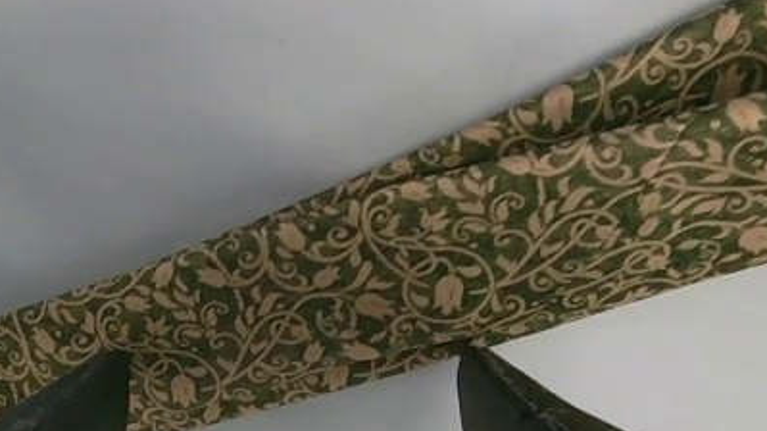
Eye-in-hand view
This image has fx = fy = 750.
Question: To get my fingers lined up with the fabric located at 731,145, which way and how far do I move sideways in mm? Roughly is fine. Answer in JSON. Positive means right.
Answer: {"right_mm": 72}

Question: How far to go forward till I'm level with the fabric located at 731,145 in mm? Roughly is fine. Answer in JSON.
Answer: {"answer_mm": 8}

